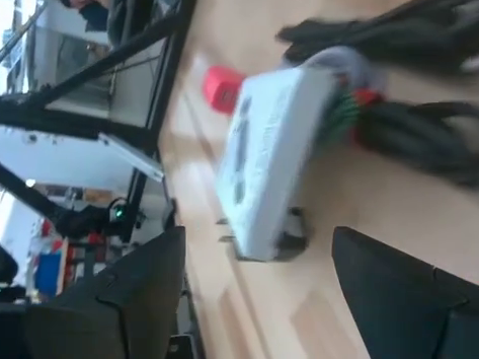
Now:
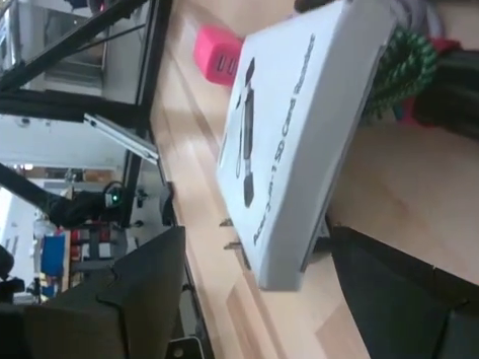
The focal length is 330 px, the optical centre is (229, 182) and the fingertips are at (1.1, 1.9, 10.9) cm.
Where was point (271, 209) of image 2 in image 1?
[253, 202]
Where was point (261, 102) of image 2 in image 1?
[251, 128]
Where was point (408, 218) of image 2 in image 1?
[359, 219]
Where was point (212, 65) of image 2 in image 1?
[217, 99]
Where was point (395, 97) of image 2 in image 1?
[337, 129]
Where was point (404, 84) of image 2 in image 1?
[340, 122]
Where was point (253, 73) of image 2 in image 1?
[249, 108]
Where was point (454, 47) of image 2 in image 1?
[378, 98]
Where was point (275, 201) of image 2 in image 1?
[256, 196]
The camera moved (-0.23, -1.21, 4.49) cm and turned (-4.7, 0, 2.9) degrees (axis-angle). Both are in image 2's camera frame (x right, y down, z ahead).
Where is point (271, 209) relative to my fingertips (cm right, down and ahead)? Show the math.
Same point in image 1: (253, 202)
Lens distortion: small
Corrected for the turn = (253, 202) rotated by (4.7, 0, -2.9) degrees = (253, 174)
Disparity in y = 174 - 209 = -35 px
Pixels from centre = 174 - 182 = -8 px
Depth = (focal length * move down - pixels from centre * move ahead) / disparity = (330 * (-1.21) - (-8) * 4.49) / (-35) = (-399.3 - (-35.92)) / (-35) = -363.38 / (-35) = 10.4 cm
Right of the camera = (x - centre x) * depth / focal length = (271 - 229) * 10.4 / 330 = 1.3 cm
Down from the camera = (y - centre y) * depth / focal length = (209 - 182) * 10.4 / 330 = 0.9 cm
From the fingertips = (right, down, depth) - fingertips = (1.3, 0.9, 10.4) - (1.1, 1.9, 10.9) = (0.2, -1.0, -0.5) cm
Would the fingertips close on that exact spot? maybe
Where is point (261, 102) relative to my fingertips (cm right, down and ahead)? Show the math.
Same point in image 1: (251, 128)
Lens distortion: small
Corrected for the turn = (251, 128) rotated by (4.7, 0, -2.9) degrees = (248, 99)
Disparity in x = 248 - 261 = -13 px
Pixels from centre = 248 - 229 = 19 px
Depth = (focal length * move right - pixels from centre * move ahead) / disparity = (330 * (-0.23) - 19 * 4.49) / (-13) = (-75.9 - 85.31) / (-13) = -161.21 / (-13) = 12.4 cm
Right of the camera = (x - centre x) * depth / focal length = (261 - 229) * 12.4 / 330 = 1.2 cm
Down from the camera = (y - centre y) * depth / focal length = (102 - 182) * 12.4 / 330 = -3.0 cm
From the fingertips = (right, down, depth) - fingertips = (1.2, -3.0, 12.4) - (1.1, 1.9, 10.9) = (0.1, -4.9, 1.5) cm
Would the fingertips close on that exact spot? no
